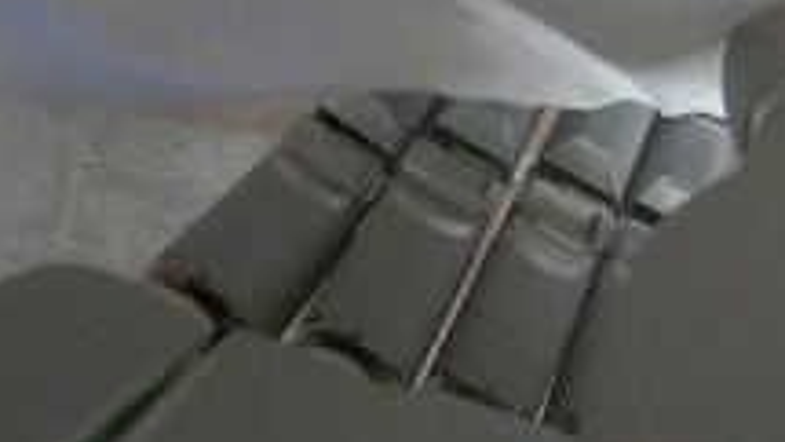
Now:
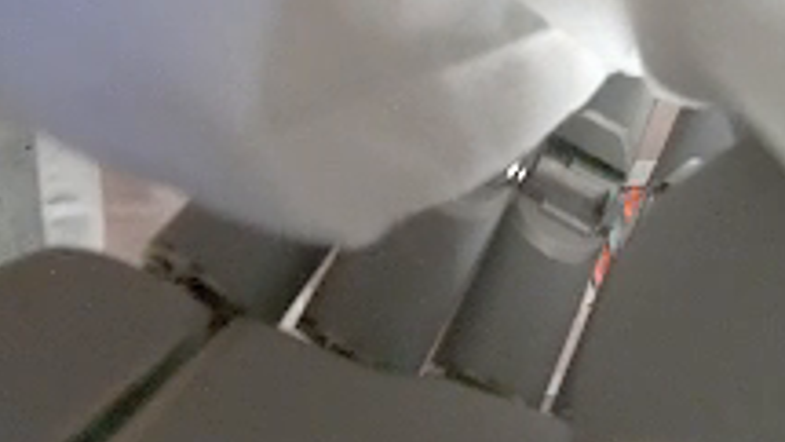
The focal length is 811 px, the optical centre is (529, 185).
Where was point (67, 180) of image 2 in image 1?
out of view
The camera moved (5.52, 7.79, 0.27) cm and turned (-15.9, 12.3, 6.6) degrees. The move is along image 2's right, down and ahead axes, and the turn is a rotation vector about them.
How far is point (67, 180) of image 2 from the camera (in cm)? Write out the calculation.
Match in image 1: out of view, so can't triangulate
Depth ≈ 60.7 cm
